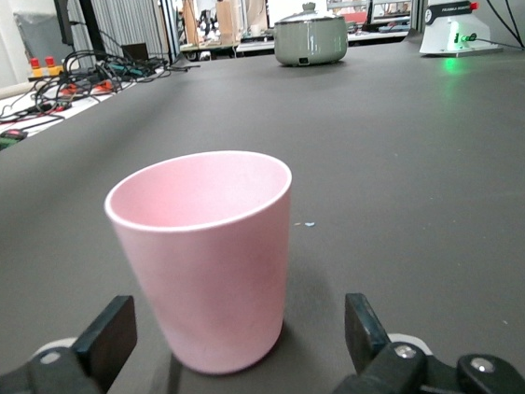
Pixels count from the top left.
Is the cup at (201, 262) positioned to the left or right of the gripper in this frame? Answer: left
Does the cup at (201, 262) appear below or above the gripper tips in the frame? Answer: above
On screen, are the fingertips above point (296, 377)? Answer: yes
